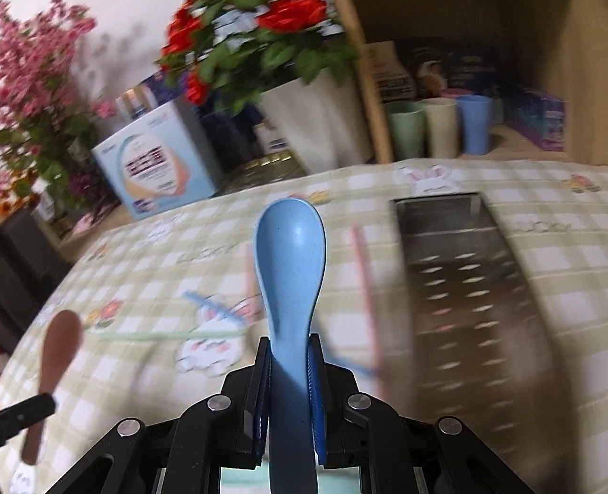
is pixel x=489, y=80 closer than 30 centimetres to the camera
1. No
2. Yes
1
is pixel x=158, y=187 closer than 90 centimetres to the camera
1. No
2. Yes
2
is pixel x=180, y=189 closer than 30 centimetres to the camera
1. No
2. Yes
1
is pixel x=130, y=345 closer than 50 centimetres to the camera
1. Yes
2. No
1
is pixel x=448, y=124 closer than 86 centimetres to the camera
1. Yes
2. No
1
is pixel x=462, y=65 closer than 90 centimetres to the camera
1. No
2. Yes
2
